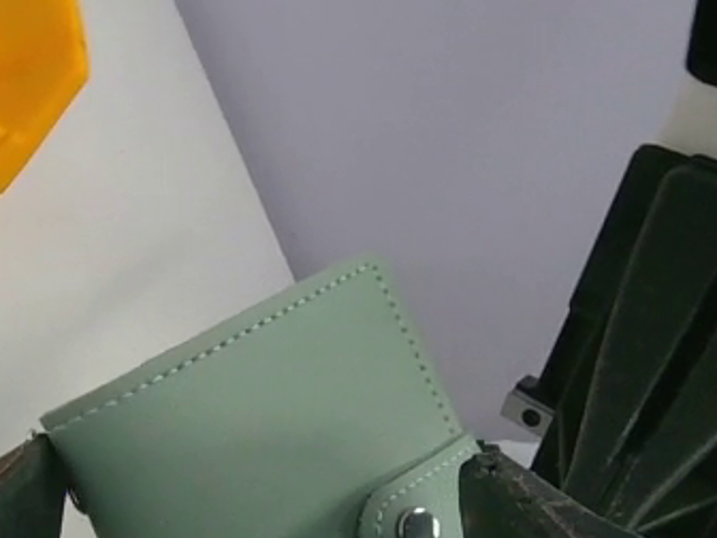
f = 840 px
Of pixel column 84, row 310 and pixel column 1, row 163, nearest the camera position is pixel column 1, row 163.
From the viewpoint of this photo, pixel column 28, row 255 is 40.1 centimetres away.
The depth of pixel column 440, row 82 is 76.7 centimetres.
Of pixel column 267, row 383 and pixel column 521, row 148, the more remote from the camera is pixel column 521, row 148.
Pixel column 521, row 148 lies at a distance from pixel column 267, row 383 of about 65.7 centimetres.
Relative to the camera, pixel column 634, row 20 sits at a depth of 73.4 centimetres.
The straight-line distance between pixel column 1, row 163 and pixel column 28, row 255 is 7.2 centimetres.
